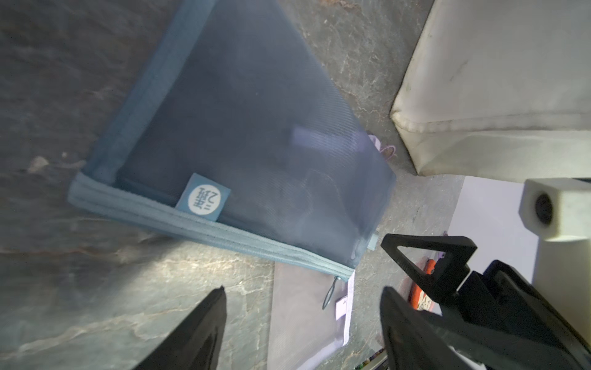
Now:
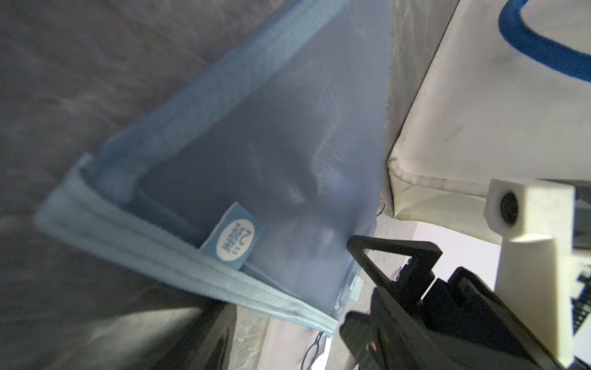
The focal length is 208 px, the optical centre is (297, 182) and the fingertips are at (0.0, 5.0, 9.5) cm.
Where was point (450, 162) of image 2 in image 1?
[456, 102]
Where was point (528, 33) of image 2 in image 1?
out of view
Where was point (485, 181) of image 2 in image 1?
[492, 114]
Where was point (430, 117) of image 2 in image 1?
[435, 59]
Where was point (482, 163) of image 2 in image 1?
[489, 97]
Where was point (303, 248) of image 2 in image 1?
[293, 203]
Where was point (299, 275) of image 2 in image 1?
[295, 226]
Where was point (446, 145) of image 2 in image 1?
[451, 85]
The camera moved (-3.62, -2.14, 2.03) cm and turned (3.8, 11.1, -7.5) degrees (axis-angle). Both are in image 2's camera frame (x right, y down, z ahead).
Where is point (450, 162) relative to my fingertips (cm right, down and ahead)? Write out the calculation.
Same point in image 1: (456, 102)
Lens distortion: small
Without the rotation = (456, 102) rotated by (-3.8, -11.1, 7.5) degrees = (404, 142)
Disparity in x = 404 - 450 = -46 px
Pixels from centre = 404 - 297 = 107 px
Depth = (focal length * move right - pixels from centre * move ahead) / disparity = (208 * (-3.62) - 107 * 2.03) / (-46) = (-752.96 - 217.21) / (-46) = -970.17 / (-46) = 21.1 cm
Right of the camera: about 15.5 cm
Down from the camera: about -1.8 cm
From the fingertips = (right, down, depth) - fingertips = (15.5, -1.8, 21.1) - (0.0, 5.0, 9.5) = (15.5, -6.8, 11.6) cm
Between the fingers? no
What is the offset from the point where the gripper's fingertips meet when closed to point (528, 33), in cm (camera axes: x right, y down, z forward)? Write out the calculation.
Same point in image 1: out of view, so can't triangulate
Depth: about 16.8 cm
Right of the camera: about 18.7 cm
Down from the camera: about -11.3 cm
From the fingertips = (right, down, depth) - fingertips = (18.7, -11.3, 16.8) - (0.0, 5.0, 9.5) = (18.7, -16.3, 7.3) cm
Between the fingers? no
